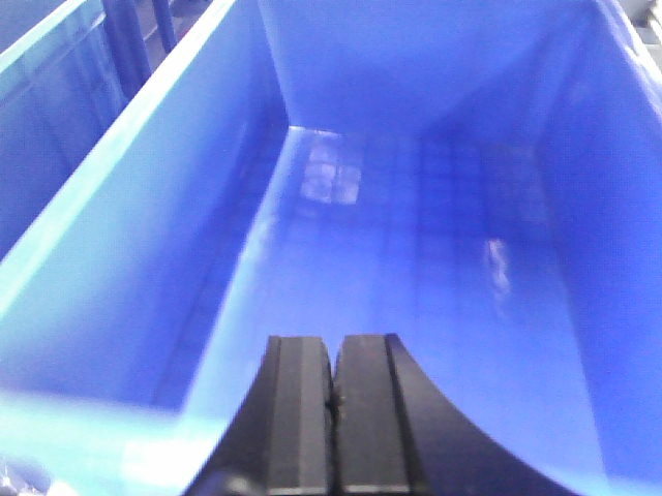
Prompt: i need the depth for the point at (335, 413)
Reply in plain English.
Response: The camera sees the point at (335, 413) at a depth of 3.5 in.

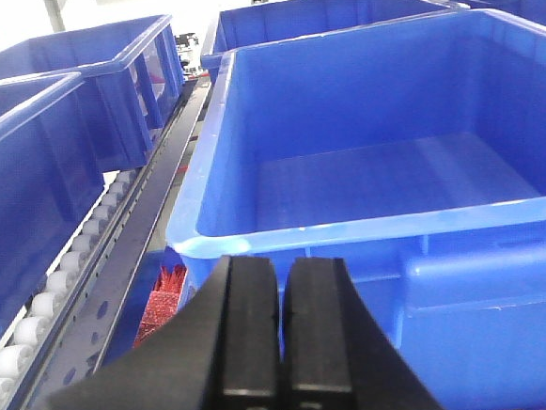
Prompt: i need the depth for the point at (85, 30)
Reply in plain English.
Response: The camera sees the point at (85, 30) at a depth of 36.7 in.

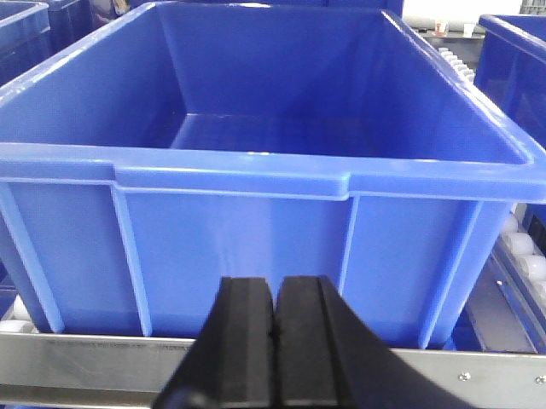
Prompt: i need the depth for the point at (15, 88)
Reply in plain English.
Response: The camera sees the point at (15, 88) at a depth of 11.9 in.

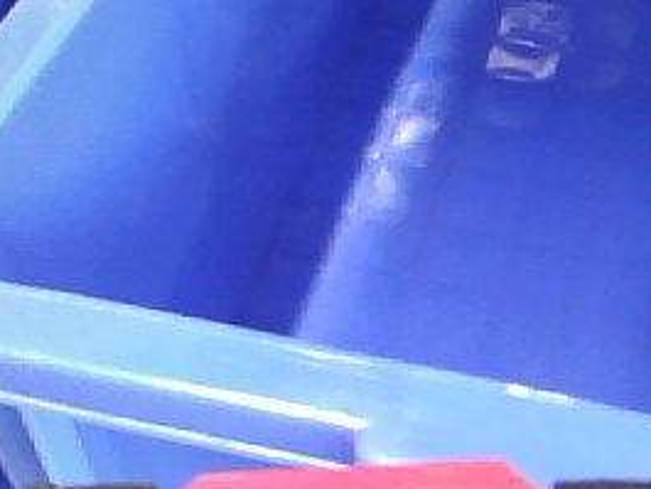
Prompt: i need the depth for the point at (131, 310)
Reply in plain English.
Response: The camera sees the point at (131, 310) at a depth of 9.3 in.

